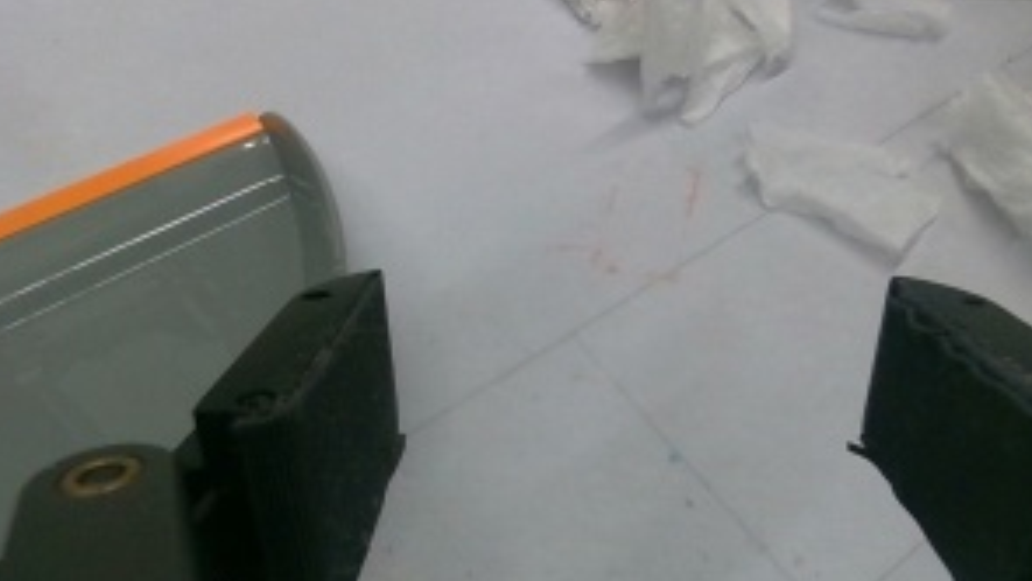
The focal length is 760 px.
Prompt: How long is the paper @ column 820, row 180 please? Answer in centimeters. Tell me briefly.
Response: 5.5 centimetres or so.

Prompt: Estimate the camera's range to the paper @ column 820, row 180. Answer in centimeters. Tell me briefly.
Response: 21.9 centimetres.

